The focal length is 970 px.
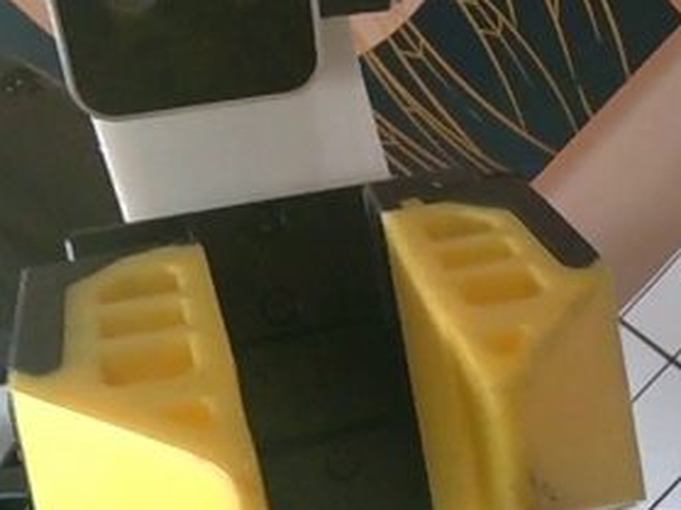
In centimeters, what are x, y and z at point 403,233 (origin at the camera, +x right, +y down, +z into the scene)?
(1.0, -0.3, 14.7)

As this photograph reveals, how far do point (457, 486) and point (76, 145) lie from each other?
15.3cm

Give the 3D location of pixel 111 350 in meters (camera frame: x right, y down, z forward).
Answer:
(-0.028, 0.012, 0.122)

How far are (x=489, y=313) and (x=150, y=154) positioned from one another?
8.0 centimetres

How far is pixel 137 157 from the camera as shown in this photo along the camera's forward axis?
175 mm

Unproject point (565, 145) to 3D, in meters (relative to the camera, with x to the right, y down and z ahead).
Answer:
(0.183, -0.089, 0.769)

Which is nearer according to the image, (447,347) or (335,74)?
(447,347)

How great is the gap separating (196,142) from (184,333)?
0.193 ft

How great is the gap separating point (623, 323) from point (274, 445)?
1.959ft

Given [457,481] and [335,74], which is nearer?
[457,481]

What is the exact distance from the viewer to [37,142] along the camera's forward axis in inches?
9.67

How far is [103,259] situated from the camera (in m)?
0.152

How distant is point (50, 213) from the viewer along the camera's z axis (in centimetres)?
24.2

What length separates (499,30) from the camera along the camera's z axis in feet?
2.452

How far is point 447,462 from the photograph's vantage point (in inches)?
5.54

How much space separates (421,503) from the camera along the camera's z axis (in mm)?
176

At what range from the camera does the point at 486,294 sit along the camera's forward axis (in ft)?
0.419

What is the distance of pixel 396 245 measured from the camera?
14.6cm

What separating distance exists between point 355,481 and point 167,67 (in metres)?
0.080
